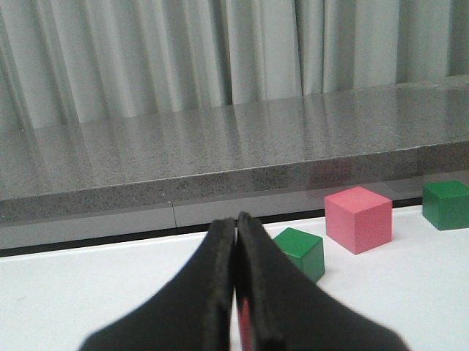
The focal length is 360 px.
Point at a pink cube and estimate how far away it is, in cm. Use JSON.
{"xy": [359, 213], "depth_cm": 44.7}
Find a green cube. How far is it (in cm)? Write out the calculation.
Location: (303, 248)
Edges: (286, 229), (325, 267)
Size in pixels = √((325 - 286)² + (267 - 229)²) = 54 px
Physical size ≈ 6.3 cm
Depth = focal length × physical size / size in pixels = 360 × 6.3 / 54 = 42.0 cm
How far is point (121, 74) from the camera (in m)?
1.100
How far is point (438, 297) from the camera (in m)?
0.377
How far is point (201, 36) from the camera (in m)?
1.103
